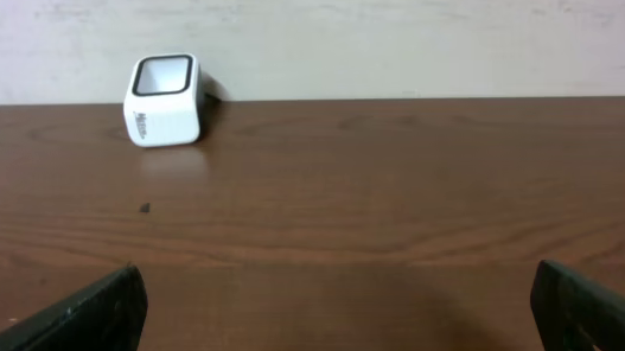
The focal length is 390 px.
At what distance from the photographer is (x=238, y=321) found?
28.2cm

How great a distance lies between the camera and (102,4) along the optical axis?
0.55 m

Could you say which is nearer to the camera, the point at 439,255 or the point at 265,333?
the point at 265,333

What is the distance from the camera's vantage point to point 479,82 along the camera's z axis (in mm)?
575

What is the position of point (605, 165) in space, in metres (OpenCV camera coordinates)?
(0.332, -0.011, 0.415)

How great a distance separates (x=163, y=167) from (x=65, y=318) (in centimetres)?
41.6

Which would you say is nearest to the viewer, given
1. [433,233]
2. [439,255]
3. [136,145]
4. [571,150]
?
[439,255]

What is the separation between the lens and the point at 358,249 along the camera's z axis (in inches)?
13.12

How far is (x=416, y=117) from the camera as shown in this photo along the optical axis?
538 millimetres

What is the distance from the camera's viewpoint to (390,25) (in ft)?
1.77

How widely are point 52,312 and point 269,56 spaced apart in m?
0.55

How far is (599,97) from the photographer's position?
1.851ft

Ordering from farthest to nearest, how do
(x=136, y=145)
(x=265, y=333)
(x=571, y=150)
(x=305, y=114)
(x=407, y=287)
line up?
(x=305, y=114) > (x=136, y=145) > (x=571, y=150) > (x=407, y=287) > (x=265, y=333)

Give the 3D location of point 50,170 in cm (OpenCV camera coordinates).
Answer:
(-31.3, -0.7, 47.3)

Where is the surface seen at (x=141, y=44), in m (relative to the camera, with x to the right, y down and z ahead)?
(-0.256, -0.197, 0.581)

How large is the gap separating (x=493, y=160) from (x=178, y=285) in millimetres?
356

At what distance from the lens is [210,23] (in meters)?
0.56

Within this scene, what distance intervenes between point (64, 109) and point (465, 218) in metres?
0.62

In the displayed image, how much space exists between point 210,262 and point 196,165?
6.46 inches

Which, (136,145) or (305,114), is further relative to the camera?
(305,114)

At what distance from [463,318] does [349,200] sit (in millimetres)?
158

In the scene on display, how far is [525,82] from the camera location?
57.0 centimetres
